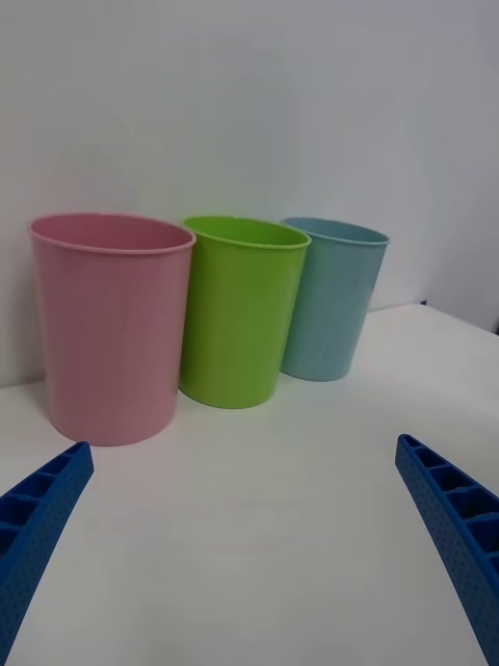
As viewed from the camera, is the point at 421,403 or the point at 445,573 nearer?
the point at 445,573

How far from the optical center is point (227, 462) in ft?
1.51

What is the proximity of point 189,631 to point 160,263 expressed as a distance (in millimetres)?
298

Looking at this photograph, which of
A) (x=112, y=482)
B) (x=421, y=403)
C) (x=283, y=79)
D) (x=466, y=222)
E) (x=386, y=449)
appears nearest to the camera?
(x=112, y=482)

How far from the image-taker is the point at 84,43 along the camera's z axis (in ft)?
1.39

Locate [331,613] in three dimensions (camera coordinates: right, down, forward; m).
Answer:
(0.066, 0.220, 0.320)

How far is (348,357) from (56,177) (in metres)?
0.48

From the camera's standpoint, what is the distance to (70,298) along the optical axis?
0.38 meters

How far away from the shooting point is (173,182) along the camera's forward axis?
1.763 ft

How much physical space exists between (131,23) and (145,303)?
313 millimetres

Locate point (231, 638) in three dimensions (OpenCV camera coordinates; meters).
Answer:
(-0.012, 0.221, 0.294)

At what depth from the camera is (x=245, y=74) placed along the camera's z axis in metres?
0.54

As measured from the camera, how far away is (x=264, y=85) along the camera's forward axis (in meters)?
0.56

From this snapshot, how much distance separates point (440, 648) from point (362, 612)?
5.8cm

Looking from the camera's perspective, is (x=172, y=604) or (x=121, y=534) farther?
(x=121, y=534)

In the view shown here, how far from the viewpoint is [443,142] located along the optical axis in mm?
831

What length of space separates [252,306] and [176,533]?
0.837 ft

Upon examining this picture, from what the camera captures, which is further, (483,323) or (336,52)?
(483,323)

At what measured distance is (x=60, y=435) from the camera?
0.46m

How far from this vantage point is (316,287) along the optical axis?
22.98 inches

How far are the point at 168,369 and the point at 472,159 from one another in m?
0.87

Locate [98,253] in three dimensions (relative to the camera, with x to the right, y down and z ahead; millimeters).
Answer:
(-130, -71, 354)

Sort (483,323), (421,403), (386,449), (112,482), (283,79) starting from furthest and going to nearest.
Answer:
1. (483,323)
2. (421,403)
3. (283,79)
4. (386,449)
5. (112,482)
